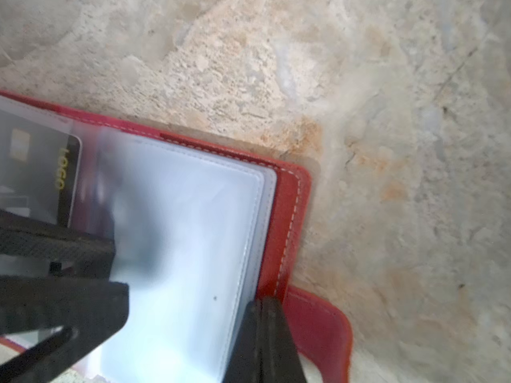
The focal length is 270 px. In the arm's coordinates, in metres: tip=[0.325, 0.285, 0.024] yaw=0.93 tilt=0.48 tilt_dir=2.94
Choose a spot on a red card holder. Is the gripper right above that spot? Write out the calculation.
Red card holder: at (320, 325)
Spot straight below the gripper: (263, 304)
Error right in the image ≈ 0.021 m
Error up in the image ≈ -0.006 m
Image right, in the arm's axes = (cos(yaw), sin(yaw)) = (cos(0.93), sin(0.93)) = (0.598, 0.802)
Image up, in the arm's axes = (-sin(yaw), cos(yaw)) = (-0.802, 0.598)
Move = error right · image right + error up · image up = 0.021 · (0.598, 0.802) + (-0.006) · (-0.802, 0.598) = (0.017, 0.013) m
Target = tip + move = (0.325, 0.285) + (0.017, 0.013) = (0.342, 0.298) m
Distance to move = √(0.017² + 0.013²) = 0.021 m
Lined up (within 0.02 m)? 0.021 ≥ 0.02, so no
